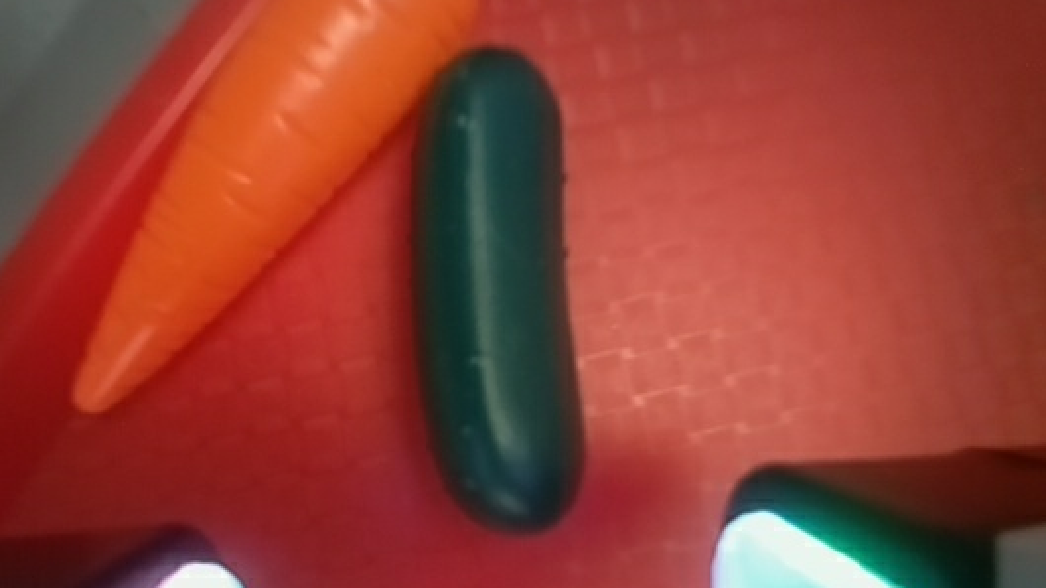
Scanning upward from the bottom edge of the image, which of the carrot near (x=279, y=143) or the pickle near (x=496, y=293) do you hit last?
the carrot
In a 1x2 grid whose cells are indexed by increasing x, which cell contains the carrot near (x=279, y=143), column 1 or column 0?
column 0
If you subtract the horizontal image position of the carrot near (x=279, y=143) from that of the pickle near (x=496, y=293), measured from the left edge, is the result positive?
yes
